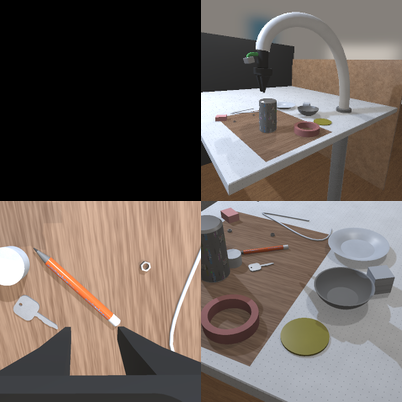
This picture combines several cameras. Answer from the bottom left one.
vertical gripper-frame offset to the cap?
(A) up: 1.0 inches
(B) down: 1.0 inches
(A) up: 1.0 inches
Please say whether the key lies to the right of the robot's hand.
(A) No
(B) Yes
(A) No
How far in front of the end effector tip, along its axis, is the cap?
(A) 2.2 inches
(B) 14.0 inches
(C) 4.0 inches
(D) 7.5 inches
(C) 4.0 inches
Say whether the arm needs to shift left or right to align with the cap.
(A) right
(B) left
(B) left
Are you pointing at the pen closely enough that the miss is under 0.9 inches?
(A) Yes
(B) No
(A) Yes
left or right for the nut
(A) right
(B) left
(A) right
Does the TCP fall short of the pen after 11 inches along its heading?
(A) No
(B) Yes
(A) No
